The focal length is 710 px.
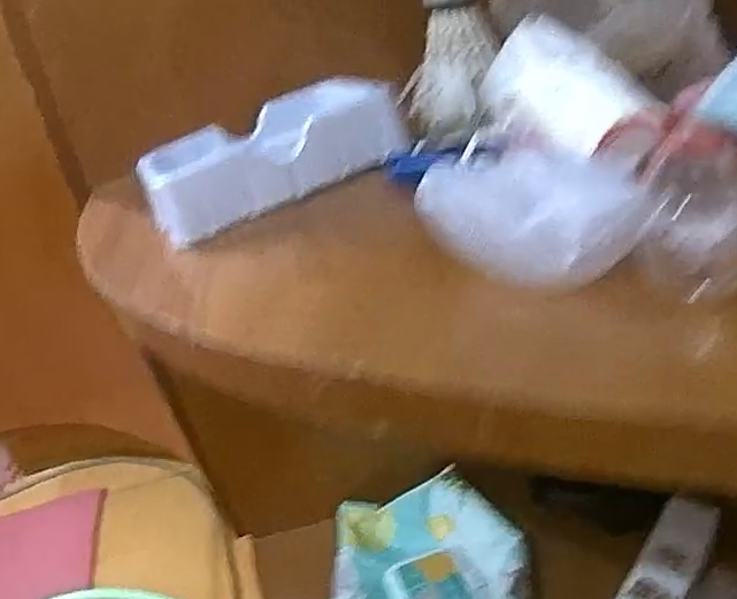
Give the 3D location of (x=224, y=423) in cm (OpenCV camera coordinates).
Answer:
(-11.4, 9.6, 54.8)

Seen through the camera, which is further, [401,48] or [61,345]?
[61,345]

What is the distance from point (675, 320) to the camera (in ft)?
0.562

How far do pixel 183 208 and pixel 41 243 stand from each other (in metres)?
0.497

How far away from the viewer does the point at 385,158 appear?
316 mm

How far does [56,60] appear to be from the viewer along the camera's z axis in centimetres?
40.0

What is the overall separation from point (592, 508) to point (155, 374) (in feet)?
1.183

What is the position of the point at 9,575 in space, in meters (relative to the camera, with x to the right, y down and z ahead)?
(-0.476, 0.342, 0.793)

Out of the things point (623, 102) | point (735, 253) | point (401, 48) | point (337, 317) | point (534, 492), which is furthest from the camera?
point (534, 492)

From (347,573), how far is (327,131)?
14.07 inches

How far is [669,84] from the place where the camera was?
12.95 inches

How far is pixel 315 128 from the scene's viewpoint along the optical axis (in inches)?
11.81

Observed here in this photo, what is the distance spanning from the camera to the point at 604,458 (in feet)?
0.504

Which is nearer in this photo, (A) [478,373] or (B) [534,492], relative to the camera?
(A) [478,373]

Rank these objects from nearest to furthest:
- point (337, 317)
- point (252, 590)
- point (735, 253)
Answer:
1. point (735, 253)
2. point (337, 317)
3. point (252, 590)

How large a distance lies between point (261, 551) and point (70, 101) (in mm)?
404

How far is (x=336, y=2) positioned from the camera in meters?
0.416

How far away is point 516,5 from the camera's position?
37.5 centimetres

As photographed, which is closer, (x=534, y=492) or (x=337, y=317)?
(x=337, y=317)

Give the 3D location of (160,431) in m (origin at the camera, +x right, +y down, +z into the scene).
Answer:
(-0.237, 0.145, 0.773)

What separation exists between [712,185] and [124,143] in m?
0.362

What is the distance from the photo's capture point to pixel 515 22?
370 millimetres

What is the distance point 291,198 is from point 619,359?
182mm
